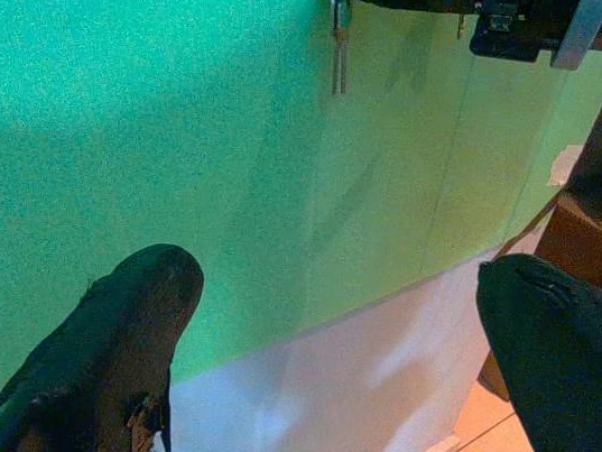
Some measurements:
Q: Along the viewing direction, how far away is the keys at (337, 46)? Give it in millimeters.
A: 230 millimeters
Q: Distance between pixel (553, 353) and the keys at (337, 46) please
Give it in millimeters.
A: 192 millimeters
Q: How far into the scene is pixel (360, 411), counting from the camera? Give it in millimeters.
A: 491 millimeters
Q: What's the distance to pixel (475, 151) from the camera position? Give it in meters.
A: 0.344 meters
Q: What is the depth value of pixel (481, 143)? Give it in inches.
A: 13.5 inches
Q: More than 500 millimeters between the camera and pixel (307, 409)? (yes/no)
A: no
